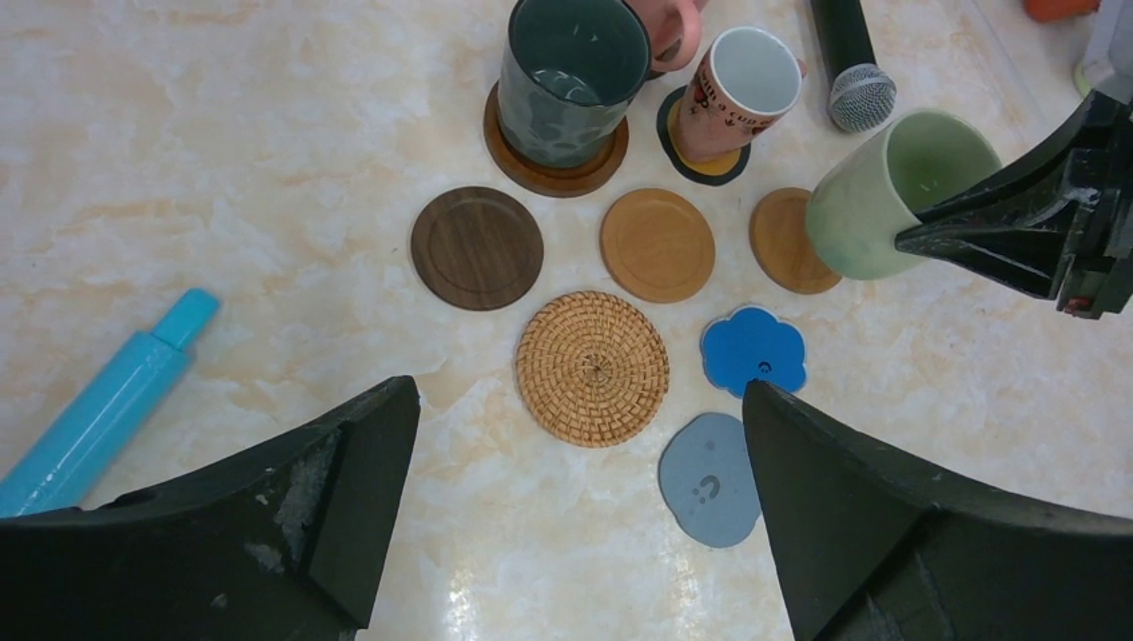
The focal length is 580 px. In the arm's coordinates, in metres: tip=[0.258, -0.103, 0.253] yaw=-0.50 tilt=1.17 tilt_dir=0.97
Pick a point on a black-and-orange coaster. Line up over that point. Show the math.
Black-and-orange coaster: at (714, 172)
Going straight down, the gripper lands at: (487, 454)
Gap right in the picture ≈ 0.169 m
Gap up in the picture ≈ 0.222 m
Picture right, in the arm's axes = (cos(yaw), sin(yaw)) = (cos(-0.50), sin(-0.50)) = (0.878, -0.479)
Picture up, in the arm's axes = (-sin(yaw), cos(yaw)) = (0.479, 0.878)
Move = gap right * picture right + gap up * picture up = 0.169 * (0.878, -0.479) + 0.222 * (0.479, 0.878) = (0.255, 0.114) m
New position = tip + move = (0.258, -0.103) + (0.255, 0.114) = (0.513, 0.011) m
Length of the move = sqrt(0.255^2 + 0.114^2) = 0.279 m
Already lined up (within 0.02 m)? 0.279 >= 0.02, so no
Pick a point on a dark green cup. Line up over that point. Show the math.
Dark green cup: at (576, 56)
Going straight down, the gripper lands at: (487, 454)
Gap right in the picture ≈ 0.044 m
Gap up in the picture ≈ 0.270 m
Picture right, in the arm's axes = (cos(yaw), sin(yaw)) = (cos(-0.50), sin(-0.50)) = (0.878, -0.479)
Picture up, in the arm's axes = (-sin(yaw), cos(yaw)) = (0.479, 0.878)
Move = gap right * picture right + gap up * picture up = 0.044 * (0.878, -0.479) + 0.270 * (0.479, 0.878) = (0.168, 0.216) m
New position = tip + move = (0.258, -0.103) + (0.168, 0.216) = (0.426, 0.113) m
Length of the move = sqrt(0.168^2 + 0.216^2) = 0.274 m
Already lined up (within 0.02 m)? 0.274 >= 0.02, so no
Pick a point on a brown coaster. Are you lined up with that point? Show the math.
Brown coaster: at (592, 361)
Going straight down, the gripper lands at: (487, 454)
Gap right in the picture ≈ 0.068 m
Gap up in the picture ≈ 0.063 m
Picture right, in the arm's axes = (cos(yaw), sin(yaw)) = (cos(-0.50), sin(-0.50)) = (0.878, -0.479)
Picture up, in the arm's axes = (-sin(yaw), cos(yaw)) = (0.479, 0.878)
Move = gap right * picture right + gap up * picture up = 0.068 * (0.878, -0.479) + 0.063 * (0.479, 0.878) = (0.090, 0.023) m
New position = tip + move = (0.258, -0.103) + (0.090, 0.023) = (0.348, -0.080) m
Length of the move = sqrt(0.090^2 + 0.023^2) = 0.093 m
Lined up (within 0.02 m)? 0.093 >= 0.02, so no
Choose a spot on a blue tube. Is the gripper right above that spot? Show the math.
Blue tube: at (48, 481)
Going straight down, the gripper lands at: (487, 454)
Gap right in the picture ≈ -0.220 m
Gap up in the picture ≈ -0.020 m
Picture right, in the arm's axes = (cos(yaw), sin(yaw)) = (cos(-0.50), sin(-0.50)) = (0.878, -0.479)
Picture up, in the arm's axes = (-sin(yaw), cos(yaw)) = (0.479, 0.878)
Move = gap right * picture right + gap up * picture up = -0.220 * (0.878, -0.479) + (-0.020) * (0.479, 0.878) = (-0.203, 0.088) m
New position = tip + move = (0.258, -0.103) + (-0.203, 0.088) = (0.055, -0.015) m
Length of the move = sqrt((-0.203)^2 + 0.088^2) = 0.221 m
Lined up (within 0.02 m)? 0.221 >= 0.02, so no
